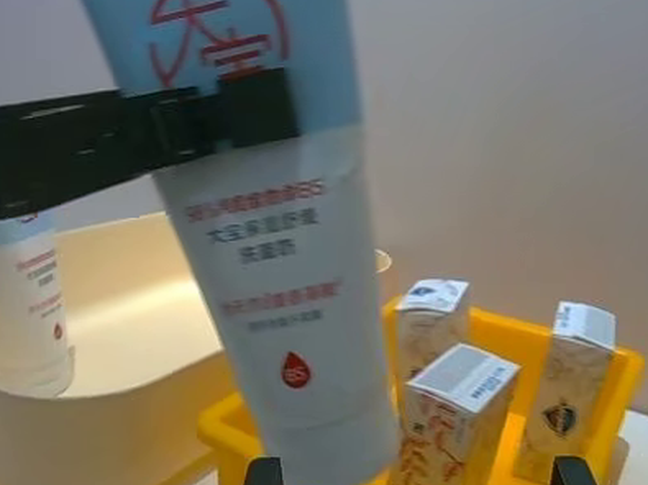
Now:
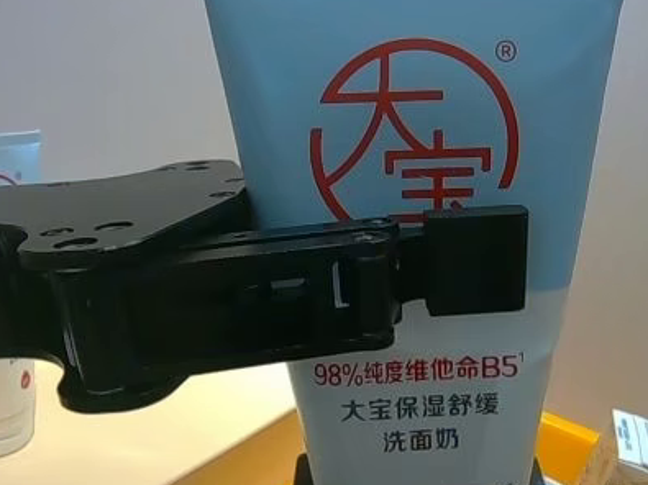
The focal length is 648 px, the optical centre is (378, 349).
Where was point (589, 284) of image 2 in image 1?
[547, 200]
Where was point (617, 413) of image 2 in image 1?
[563, 304]
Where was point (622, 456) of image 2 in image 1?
[556, 332]
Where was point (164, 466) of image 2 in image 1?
hidden
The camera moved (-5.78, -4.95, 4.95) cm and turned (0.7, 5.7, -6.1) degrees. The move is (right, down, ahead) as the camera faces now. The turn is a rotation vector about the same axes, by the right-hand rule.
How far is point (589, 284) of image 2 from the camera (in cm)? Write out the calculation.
In image 1: (547, 200)
Lens distortion: small
With the camera's turn undone = (547, 200) rotated by (-0.7, -5.7, 6.1) degrees = (493, 226)
Shift in x = 493 − 589 = -96 px
Pixels from centre = 493 − 378 = 115 px
Depth = (focal length × move right − pixels from centre × move ahead) / shift = (648 × (-5.78) − 115 × 4.95) / (-96) = (-3745.44 − 569.25) / (-96) = -4314.69 / (-96) = 44.9 cm
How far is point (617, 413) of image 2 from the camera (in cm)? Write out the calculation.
In image 1: (563, 304)
Lens distortion: small
With the camera's turn undone = (563, 304) rotated by (-0.7, -5.7, 6.1) degrees = (498, 329)
Shift in x = 498 − 617 = -119 px
Pixels from centre = 498 − 378 = 120 px
Depth = (focal length × move right − pixels from centre × move ahead) / shift = (648 × (-5.78) − 120 × 4.95) / (-119) = (-3745.44 − 594) / (-119) = -4339.44 / (-119) = 36.5 cm
